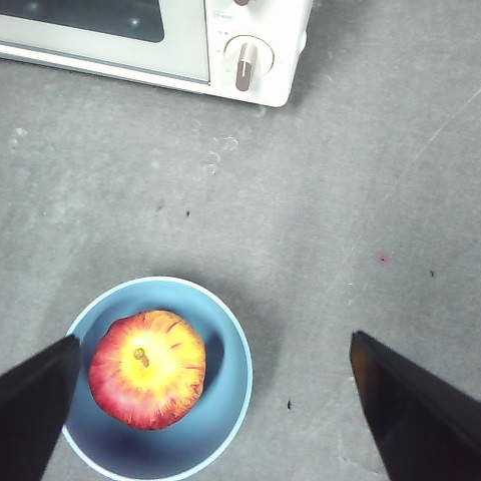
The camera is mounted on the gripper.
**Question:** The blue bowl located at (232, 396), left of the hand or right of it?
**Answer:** Right

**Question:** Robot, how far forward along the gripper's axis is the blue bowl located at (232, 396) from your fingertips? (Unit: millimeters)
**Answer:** ~125mm

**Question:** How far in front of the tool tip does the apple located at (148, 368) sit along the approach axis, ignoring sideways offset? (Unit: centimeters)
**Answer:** ~11.7cm

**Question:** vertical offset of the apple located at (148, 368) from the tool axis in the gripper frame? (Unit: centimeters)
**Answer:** Down 9.5cm

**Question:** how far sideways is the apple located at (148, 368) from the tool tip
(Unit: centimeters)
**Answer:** Left 4.0cm

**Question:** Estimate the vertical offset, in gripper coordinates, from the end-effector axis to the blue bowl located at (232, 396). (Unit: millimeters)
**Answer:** Down 123mm

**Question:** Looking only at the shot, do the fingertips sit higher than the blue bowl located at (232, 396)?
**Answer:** Yes

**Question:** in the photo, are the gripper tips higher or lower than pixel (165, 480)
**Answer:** Higher

